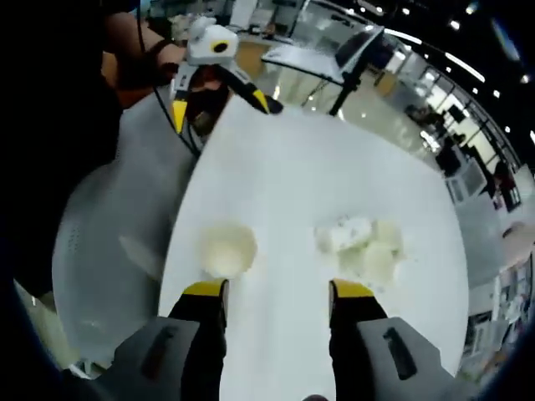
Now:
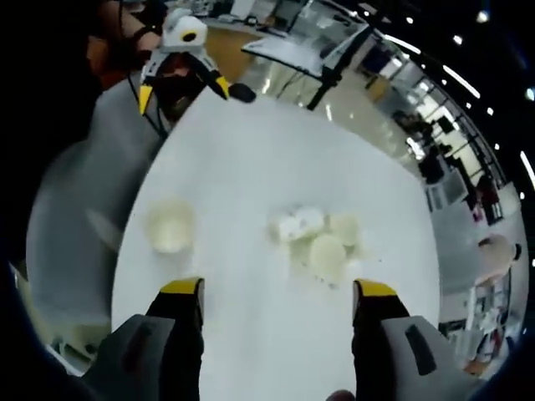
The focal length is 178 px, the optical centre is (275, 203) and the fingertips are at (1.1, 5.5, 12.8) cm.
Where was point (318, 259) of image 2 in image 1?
[369, 267]
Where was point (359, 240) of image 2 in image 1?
[401, 243]
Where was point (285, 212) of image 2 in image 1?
[335, 224]
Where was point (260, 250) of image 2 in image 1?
[312, 263]
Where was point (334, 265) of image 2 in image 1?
[383, 270]
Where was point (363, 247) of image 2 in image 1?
[404, 250]
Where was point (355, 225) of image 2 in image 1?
[398, 230]
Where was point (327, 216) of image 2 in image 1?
[373, 224]
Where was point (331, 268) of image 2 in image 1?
[380, 274]
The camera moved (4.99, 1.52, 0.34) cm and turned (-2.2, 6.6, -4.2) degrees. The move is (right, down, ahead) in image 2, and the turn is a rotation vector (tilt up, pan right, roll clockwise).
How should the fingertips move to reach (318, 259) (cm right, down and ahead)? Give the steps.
Match in image 1: (369, 267)
Lens distortion: too large to triangulate
Depth ≈ 25.2 cm
Right of the camera ≈ 6.4 cm
Down from the camera ≈ 8.5 cm
From the fingertips = (right, down, depth) - fingertips = (6.4, 8.5, 25.2) - (1.1, 5.5, 12.8) = (5.3, 3.0, 12.4) cm
Would closing now pinch that exact spot? no
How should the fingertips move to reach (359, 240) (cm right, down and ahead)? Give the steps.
Match in image 1: (401, 243)
Lens distortion: too large to triangulate
Depth ≈ 30.1 cm
Right of the camera ≈ 15.5 cm
Down from the camera ≈ 6.9 cm
From the fingertips = (right, down, depth) - fingertips = (15.5, 6.9, 30.1) - (1.1, 5.5, 12.8) = (14.4, 1.4, 17.3) cm
Would closing now pinch that exact spot? no
